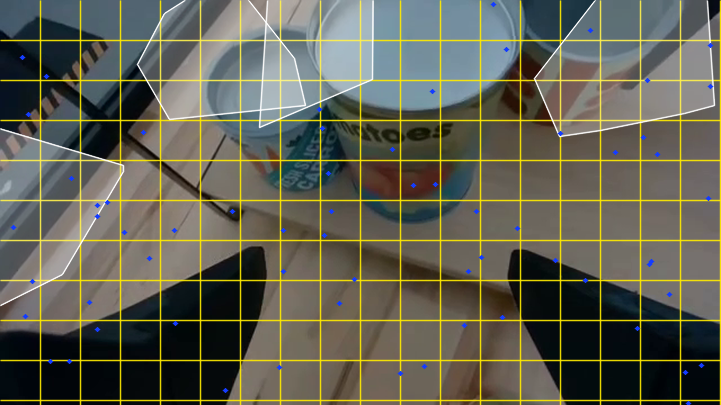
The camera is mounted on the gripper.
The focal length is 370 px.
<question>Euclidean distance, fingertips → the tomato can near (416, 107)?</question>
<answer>48 millimetres</answer>
